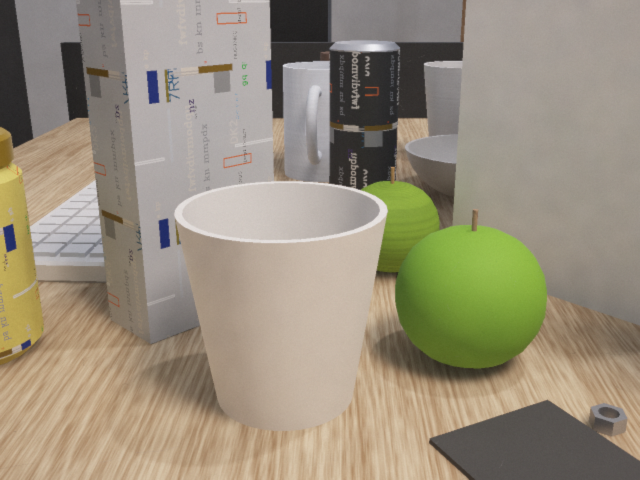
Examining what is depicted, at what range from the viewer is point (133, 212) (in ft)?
1.138

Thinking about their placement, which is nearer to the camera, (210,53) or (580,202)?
(210,53)

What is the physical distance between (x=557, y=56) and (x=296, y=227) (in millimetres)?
175

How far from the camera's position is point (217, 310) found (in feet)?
0.910

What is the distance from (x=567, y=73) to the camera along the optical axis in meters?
0.386

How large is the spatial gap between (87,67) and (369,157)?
246 mm

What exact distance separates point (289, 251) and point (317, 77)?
16.42 inches

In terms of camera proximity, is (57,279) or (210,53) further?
(57,279)

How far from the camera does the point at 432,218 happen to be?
1.442ft

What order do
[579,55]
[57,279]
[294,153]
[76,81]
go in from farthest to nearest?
[76,81] > [294,153] > [57,279] > [579,55]

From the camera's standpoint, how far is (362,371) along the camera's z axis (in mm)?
341

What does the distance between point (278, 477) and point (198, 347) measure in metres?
0.113

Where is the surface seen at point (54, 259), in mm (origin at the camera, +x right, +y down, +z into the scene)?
(-165, 12, 445)

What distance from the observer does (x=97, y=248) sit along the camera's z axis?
0.454 m

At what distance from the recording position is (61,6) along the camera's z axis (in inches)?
135.31

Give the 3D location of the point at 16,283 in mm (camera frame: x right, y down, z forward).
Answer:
(-144, 21, 340)

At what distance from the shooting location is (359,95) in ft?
1.724
